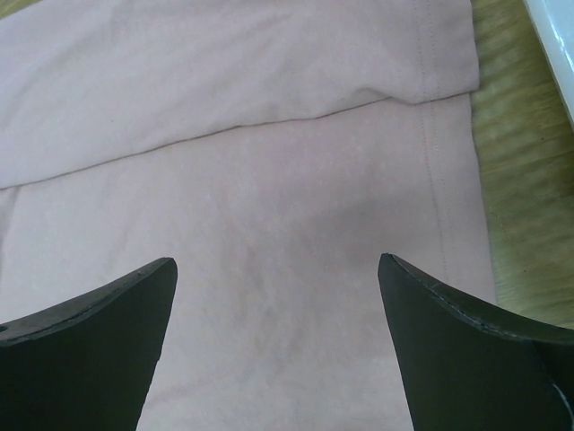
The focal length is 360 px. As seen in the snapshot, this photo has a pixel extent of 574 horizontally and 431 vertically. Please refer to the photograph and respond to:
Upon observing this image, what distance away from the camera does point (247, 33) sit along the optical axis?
22.1 cm

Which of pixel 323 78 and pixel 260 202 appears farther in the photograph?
pixel 260 202

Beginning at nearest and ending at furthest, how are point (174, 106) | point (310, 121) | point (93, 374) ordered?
point (93, 374)
point (310, 121)
point (174, 106)

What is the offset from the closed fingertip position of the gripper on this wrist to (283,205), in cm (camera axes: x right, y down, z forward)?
(0.2, -2.8, 8.4)

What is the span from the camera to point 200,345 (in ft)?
0.881

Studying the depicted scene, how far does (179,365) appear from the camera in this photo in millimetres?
277

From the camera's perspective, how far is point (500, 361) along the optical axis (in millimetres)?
64

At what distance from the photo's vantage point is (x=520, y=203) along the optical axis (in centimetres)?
19.7

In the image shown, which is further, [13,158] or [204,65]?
[13,158]

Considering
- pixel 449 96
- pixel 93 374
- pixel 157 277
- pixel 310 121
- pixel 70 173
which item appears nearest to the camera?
pixel 93 374

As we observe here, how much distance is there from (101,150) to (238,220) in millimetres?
118

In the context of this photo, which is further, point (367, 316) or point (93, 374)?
point (367, 316)

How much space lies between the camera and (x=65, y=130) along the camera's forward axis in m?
0.269

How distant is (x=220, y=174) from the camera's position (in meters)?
0.241

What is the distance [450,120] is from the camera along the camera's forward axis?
0.199 metres

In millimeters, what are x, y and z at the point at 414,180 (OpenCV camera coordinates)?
(74, -22, 209)

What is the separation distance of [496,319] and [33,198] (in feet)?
1.095

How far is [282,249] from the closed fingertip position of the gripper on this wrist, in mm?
89

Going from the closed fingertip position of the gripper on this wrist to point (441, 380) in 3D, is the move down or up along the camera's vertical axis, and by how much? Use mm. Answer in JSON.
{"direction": "down", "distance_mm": 22}

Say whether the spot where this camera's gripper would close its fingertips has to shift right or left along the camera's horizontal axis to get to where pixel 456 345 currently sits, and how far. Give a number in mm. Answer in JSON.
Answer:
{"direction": "right", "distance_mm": 44}

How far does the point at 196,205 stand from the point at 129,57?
11.3cm

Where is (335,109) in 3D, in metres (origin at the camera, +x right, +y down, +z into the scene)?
(0.029, -0.065, 0.214)

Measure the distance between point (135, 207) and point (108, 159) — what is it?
41mm

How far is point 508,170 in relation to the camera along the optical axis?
196mm

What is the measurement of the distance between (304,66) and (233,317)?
6.93 inches

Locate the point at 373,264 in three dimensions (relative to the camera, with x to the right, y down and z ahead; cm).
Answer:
(5.3, 2.9, 22.4)

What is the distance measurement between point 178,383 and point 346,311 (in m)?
0.153
